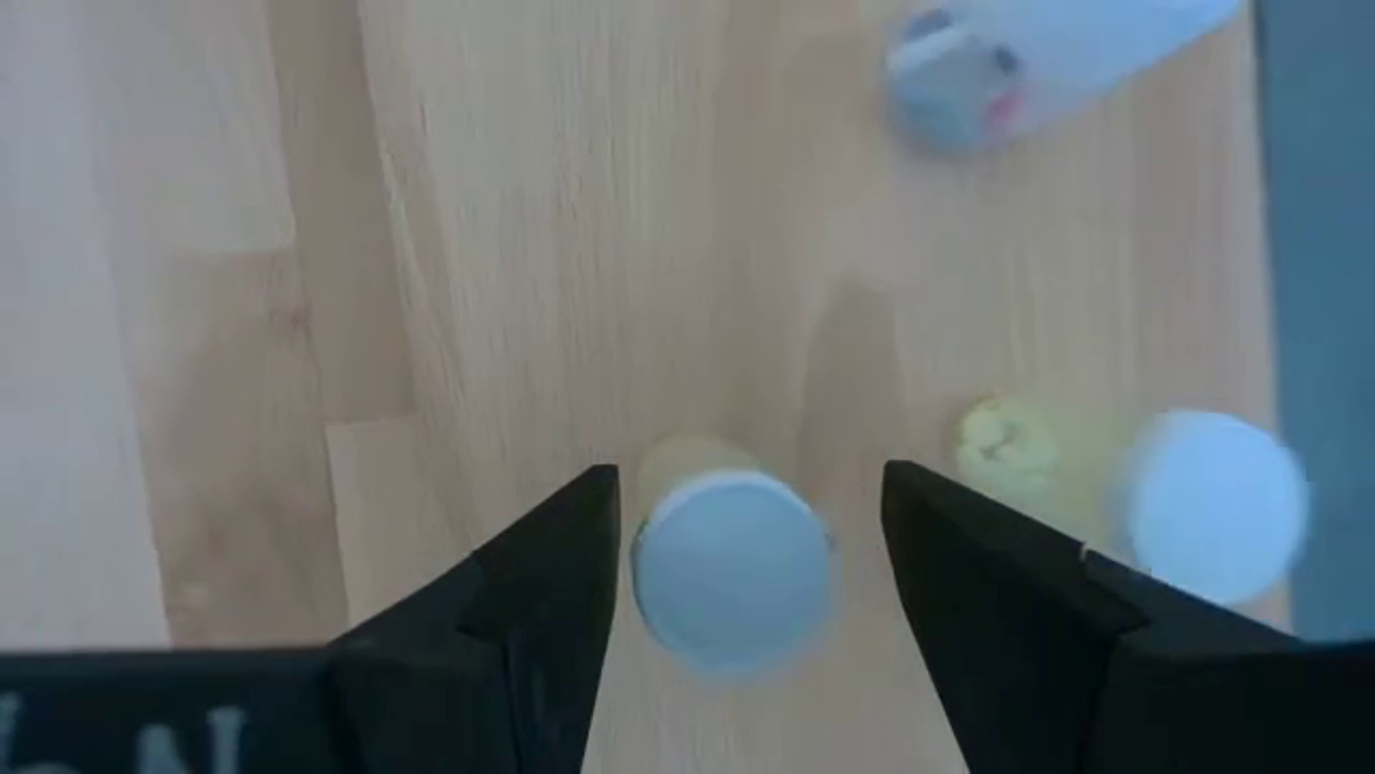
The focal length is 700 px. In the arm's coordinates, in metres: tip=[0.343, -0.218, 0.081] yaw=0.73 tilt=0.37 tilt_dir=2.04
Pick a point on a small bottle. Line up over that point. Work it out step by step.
Small bottle: pixel (1000, 63)
Spot straight below the gripper: (747, 501)
Offset right in the image ~ 0.044 m
Offset up in the image ~ 0.073 m
Image right, in the arm's axes = (cos(yaw), sin(yaw)) = (cos(0.73), sin(0.73)) = (0.745, 0.667)
Image up, in the arm's axes = (-sin(yaw), cos(yaw)) = (-0.667, 0.745)
Move = offset right * image right + offset up * image up = 0.044 * (0.745, 0.667) + 0.073 * (-0.667, 0.745) = (-0.016, 0.084) m
Target = tip + move = (0.343, -0.218) + (-0.016, 0.084) = (0.327, -0.134) m
Length of the move = sqrt((-0.016)**2 + 0.084**2) = 0.086 m
Lined up to begin with (within 0.02 m)? 0.086 >= 0.02, so no
